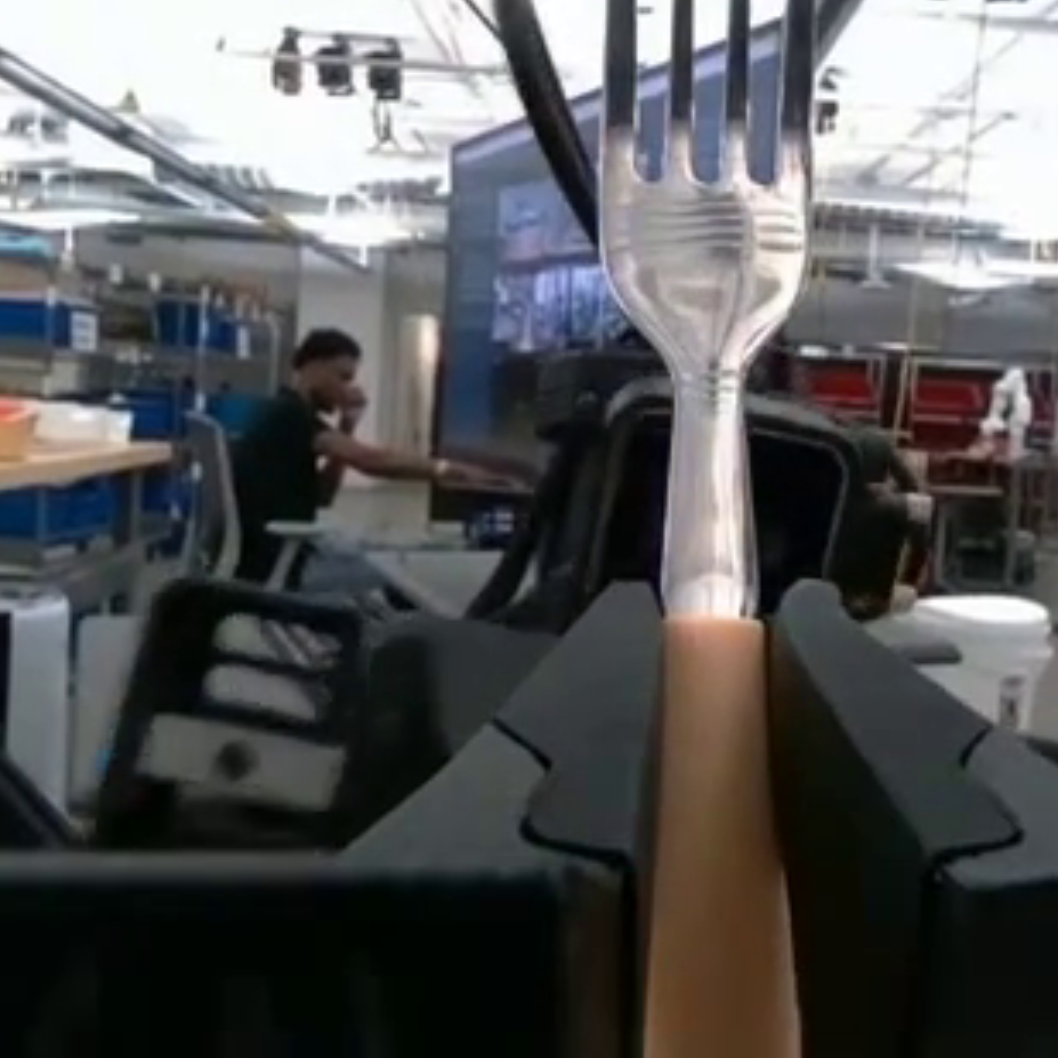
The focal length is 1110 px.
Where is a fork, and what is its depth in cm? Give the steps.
Location: (707, 237)
Edges: (602, 215), (804, 223)
Size in pixels = √((804 − 602)² + (223 − 215)²) = 202 px
Physical size ≈ 2.0 cm
Depth = focal length × physical size / size in pixels = 1110 × 2.0 / 202 = 11.0 cm
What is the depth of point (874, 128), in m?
5.260
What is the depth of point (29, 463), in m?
2.201
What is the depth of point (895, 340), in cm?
556.5
